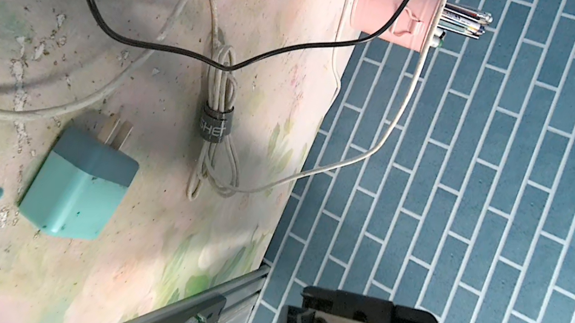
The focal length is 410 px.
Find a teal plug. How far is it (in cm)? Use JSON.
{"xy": [84, 179], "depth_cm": 19.7}
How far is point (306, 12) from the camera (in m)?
0.44
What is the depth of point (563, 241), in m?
0.62
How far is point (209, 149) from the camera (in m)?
0.33
